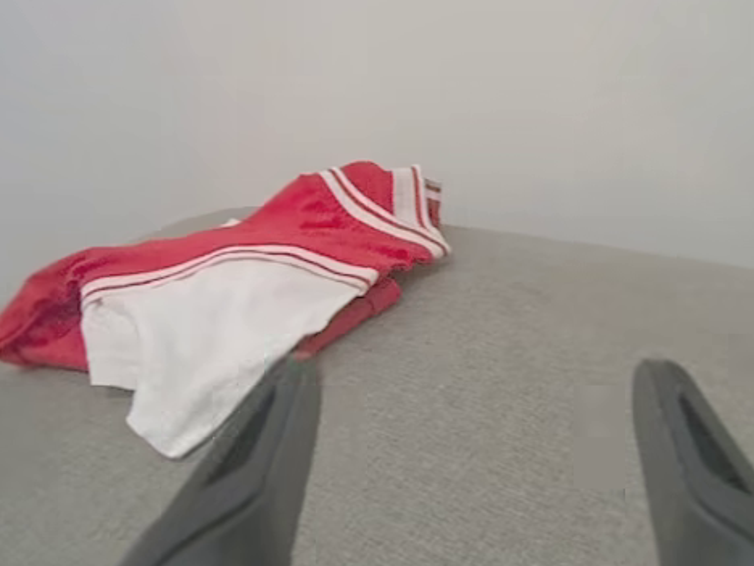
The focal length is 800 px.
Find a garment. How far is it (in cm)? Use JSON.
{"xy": [231, 302], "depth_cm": 39.2}
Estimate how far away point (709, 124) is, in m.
0.574
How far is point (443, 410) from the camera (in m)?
0.333
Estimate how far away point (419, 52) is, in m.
0.637
